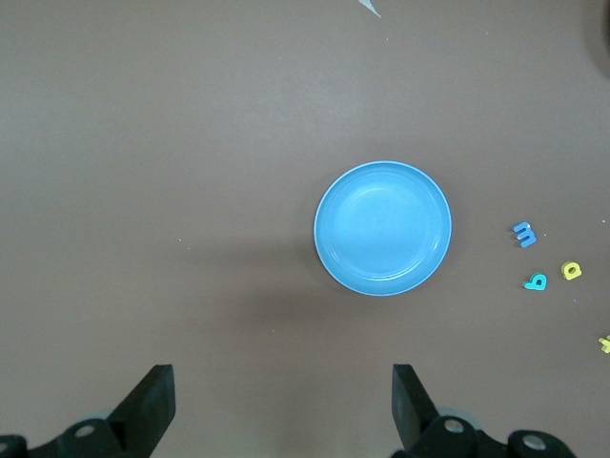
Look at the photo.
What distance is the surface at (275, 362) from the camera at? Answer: 59.1 cm
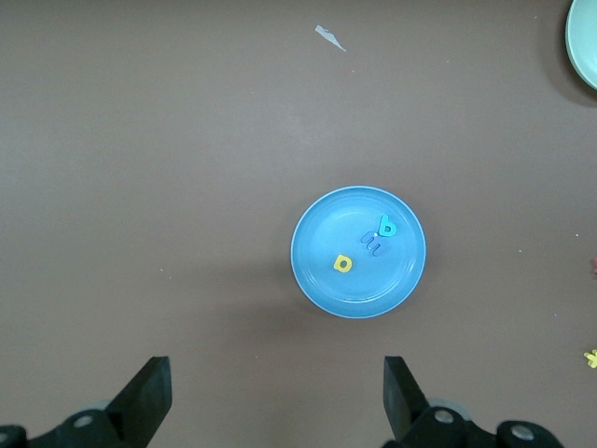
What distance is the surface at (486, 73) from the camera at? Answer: 52.2 cm
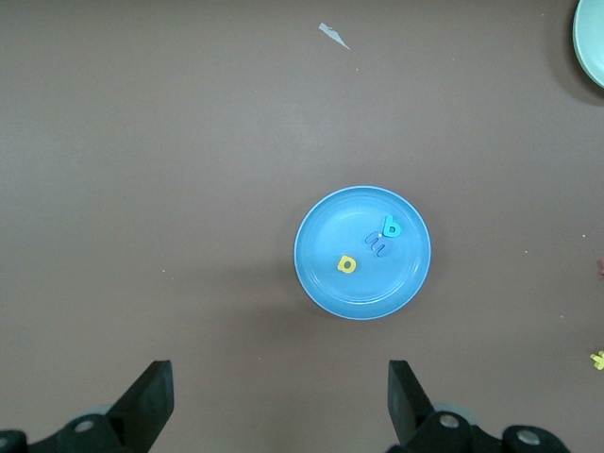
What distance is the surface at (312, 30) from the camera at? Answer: 51.8 cm
